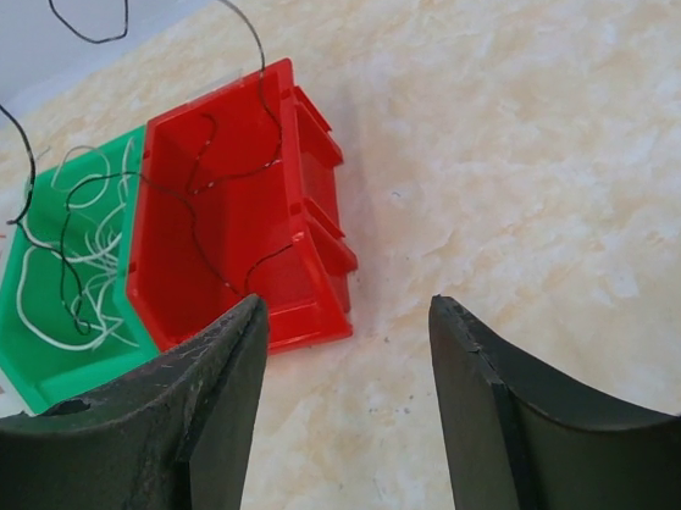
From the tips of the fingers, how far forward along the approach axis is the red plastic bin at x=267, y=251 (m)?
0.156 metres
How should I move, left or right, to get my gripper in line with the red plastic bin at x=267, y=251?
Left
